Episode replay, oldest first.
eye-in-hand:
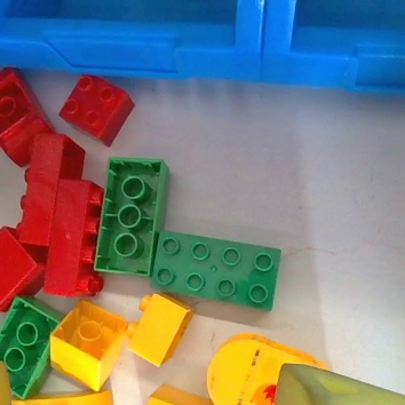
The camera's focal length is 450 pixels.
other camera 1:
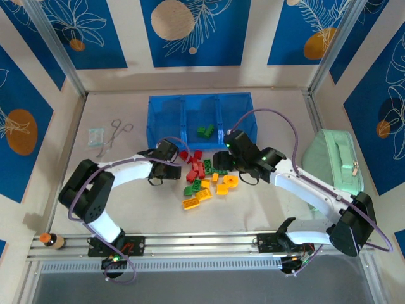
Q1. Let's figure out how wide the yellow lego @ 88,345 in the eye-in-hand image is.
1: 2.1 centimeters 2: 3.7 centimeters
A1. 2

